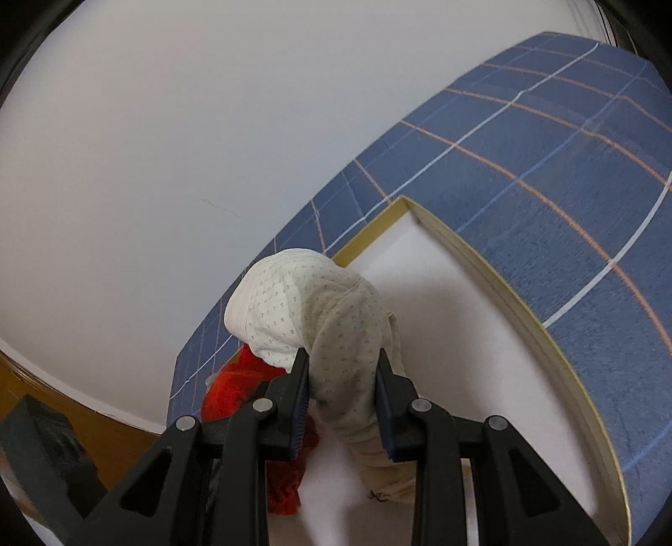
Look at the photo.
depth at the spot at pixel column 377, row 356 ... 0.106m.
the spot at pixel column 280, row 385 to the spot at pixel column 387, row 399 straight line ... 0.040m.
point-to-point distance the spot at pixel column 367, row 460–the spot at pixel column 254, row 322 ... 0.092m.
